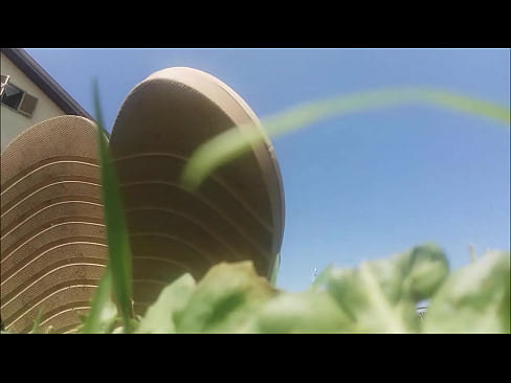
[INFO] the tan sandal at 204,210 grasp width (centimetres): 10.0
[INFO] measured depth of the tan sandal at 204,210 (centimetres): 34.1
